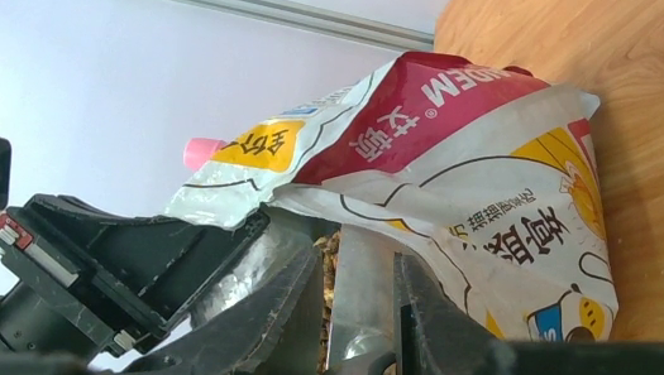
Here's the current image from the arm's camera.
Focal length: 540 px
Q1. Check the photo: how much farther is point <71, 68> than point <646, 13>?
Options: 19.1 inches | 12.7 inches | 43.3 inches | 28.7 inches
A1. 19.1 inches

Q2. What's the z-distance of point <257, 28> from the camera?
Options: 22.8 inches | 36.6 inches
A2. 36.6 inches

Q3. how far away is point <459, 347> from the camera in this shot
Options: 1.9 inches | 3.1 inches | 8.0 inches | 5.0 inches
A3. 3.1 inches

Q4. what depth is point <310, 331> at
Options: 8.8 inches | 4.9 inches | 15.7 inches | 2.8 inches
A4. 4.9 inches

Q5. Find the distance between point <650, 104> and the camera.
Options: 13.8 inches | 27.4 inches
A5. 13.8 inches

